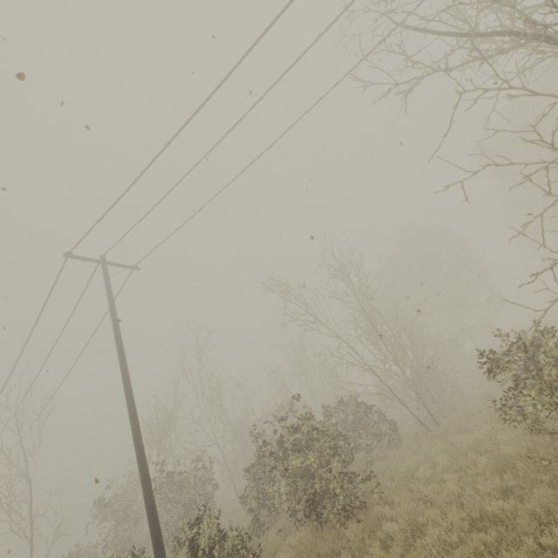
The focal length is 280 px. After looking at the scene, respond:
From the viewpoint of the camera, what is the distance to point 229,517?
1633 centimetres

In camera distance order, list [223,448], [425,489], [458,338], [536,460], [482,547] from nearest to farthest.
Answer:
1. [482,547]
2. [536,460]
3. [425,489]
4. [223,448]
5. [458,338]

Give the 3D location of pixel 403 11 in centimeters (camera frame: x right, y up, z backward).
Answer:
(269, 578, -604)

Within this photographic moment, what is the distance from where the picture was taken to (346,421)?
12.9 m

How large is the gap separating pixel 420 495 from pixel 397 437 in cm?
576

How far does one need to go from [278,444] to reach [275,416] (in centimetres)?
90

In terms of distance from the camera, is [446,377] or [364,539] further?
[446,377]

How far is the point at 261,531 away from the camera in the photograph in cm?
1086

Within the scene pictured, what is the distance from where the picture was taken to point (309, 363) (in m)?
27.1

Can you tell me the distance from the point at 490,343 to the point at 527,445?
28.1m

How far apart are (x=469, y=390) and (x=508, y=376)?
1077cm

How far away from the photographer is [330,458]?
8797 millimetres

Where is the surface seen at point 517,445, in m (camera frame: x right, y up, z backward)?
(6.06, -4.22, -7.09)

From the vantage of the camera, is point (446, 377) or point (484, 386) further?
point (446, 377)

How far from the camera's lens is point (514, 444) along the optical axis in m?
7.47

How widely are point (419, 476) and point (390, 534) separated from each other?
8.19 ft

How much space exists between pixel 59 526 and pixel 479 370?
88.2ft

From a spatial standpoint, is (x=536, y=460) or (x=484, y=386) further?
(x=484, y=386)

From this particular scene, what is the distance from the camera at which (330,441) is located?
982cm

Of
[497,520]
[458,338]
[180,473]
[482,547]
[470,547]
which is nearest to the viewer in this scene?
[482,547]

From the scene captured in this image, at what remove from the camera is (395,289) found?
30.1 m

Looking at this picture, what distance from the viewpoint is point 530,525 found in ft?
15.1
